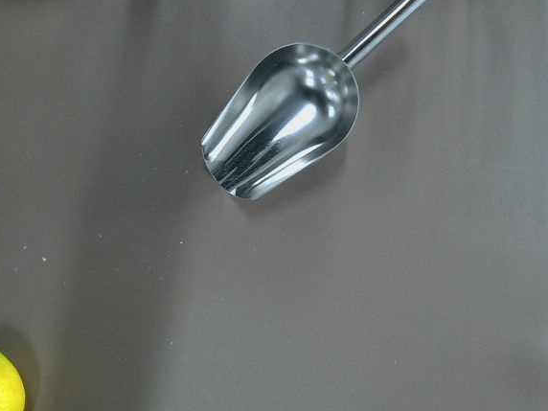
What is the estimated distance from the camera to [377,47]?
413 mm

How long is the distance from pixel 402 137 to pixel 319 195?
0.314ft

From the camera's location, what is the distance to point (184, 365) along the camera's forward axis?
15.24 inches

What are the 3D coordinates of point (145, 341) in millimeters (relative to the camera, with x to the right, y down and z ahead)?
(-111, 117, 387)

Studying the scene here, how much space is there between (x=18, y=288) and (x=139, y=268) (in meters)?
0.103

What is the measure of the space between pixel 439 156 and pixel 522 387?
0.731ft

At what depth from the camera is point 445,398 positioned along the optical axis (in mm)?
397

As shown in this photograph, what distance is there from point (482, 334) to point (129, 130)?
0.368 m

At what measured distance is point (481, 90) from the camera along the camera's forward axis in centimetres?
41.5

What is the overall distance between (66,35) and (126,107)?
0.282ft

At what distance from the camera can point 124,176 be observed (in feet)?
1.293

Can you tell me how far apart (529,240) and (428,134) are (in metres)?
0.136

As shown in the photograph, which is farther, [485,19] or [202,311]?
[485,19]

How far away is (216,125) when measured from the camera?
37.9 cm

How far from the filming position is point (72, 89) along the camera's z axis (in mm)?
396

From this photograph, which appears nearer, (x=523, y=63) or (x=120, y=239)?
(x=120, y=239)

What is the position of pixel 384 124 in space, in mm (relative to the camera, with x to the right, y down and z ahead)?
(103, -76, 409)

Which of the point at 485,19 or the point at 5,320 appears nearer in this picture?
the point at 5,320

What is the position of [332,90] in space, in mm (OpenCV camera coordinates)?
(50, -98, 375)

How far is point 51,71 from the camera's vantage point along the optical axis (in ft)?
1.301

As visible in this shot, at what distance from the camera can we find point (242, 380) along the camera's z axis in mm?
389
